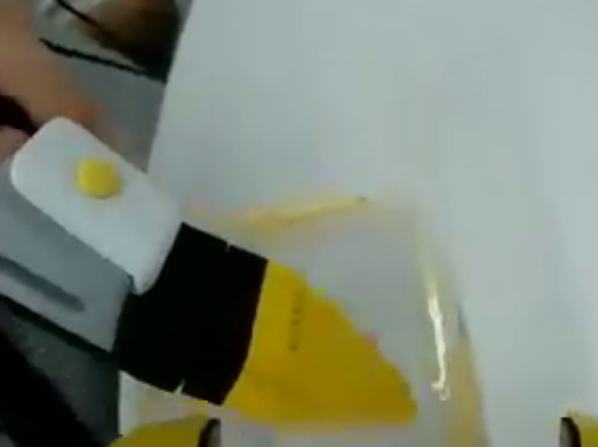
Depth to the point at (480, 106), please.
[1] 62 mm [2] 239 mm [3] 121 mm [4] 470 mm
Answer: 2
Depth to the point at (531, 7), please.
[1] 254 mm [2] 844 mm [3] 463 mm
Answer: 1
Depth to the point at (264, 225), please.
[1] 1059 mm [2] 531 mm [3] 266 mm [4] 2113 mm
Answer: 3
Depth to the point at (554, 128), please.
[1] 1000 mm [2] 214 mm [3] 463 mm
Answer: 2
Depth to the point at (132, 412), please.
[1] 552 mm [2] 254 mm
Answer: 2
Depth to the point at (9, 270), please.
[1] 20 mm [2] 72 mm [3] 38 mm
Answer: 2
